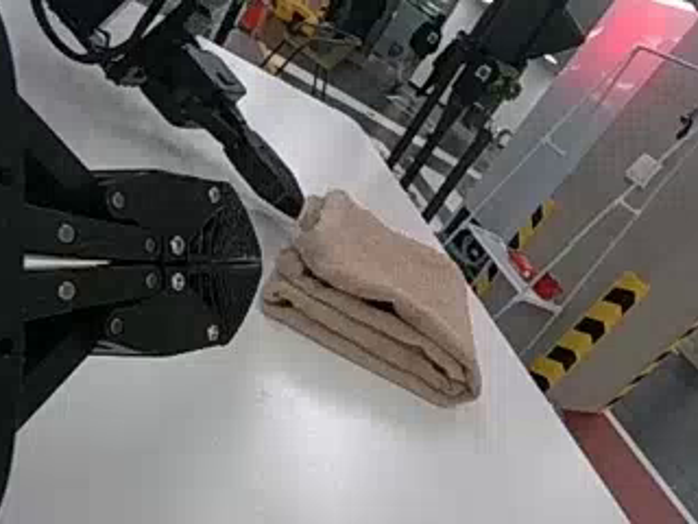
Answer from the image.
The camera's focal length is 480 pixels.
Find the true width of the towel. ~16.5 cm
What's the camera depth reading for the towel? ~36.7 cm
